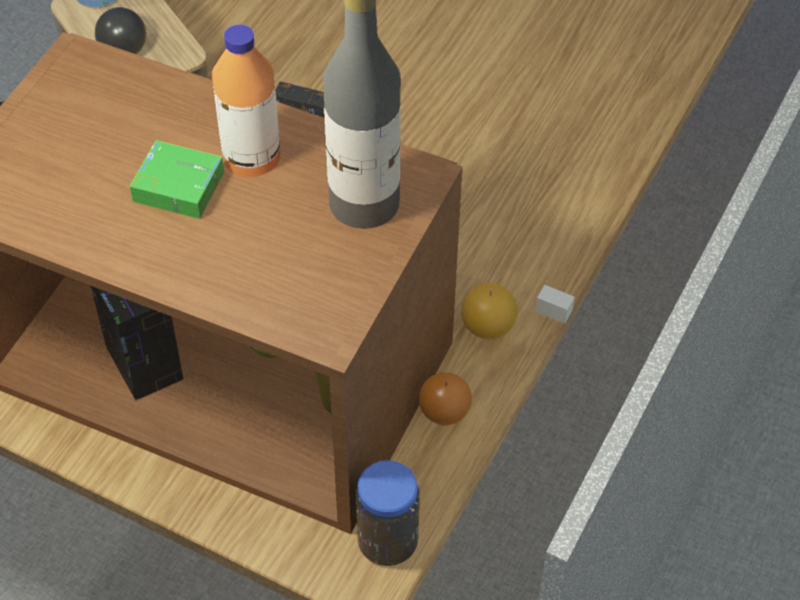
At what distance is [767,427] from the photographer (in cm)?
271.5

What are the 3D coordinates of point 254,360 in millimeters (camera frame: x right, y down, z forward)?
(-181, 75, 1907)

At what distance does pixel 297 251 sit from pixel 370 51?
0.253m

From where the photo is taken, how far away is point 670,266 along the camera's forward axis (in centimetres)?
293.3

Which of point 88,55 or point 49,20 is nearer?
point 88,55

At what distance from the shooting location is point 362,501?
5.472 ft

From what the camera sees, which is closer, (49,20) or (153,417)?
(153,417)

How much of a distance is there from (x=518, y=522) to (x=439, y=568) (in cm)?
16.1

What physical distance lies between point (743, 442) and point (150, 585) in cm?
105.2

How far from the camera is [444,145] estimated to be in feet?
7.052

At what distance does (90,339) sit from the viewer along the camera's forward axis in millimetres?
1924

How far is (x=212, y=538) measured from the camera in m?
1.776

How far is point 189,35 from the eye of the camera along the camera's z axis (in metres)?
2.027

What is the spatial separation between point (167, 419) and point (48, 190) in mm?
343

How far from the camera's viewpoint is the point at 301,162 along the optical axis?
1683 millimetres

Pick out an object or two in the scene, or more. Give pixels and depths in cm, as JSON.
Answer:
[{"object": "block", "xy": [554, 304], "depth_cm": 194.6}, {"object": "bottle", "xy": [246, 106], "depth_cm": 158.3}]

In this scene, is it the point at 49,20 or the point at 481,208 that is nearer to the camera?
the point at 481,208

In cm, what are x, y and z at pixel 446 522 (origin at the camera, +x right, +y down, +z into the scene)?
(5.4, 26.0, 179.0)
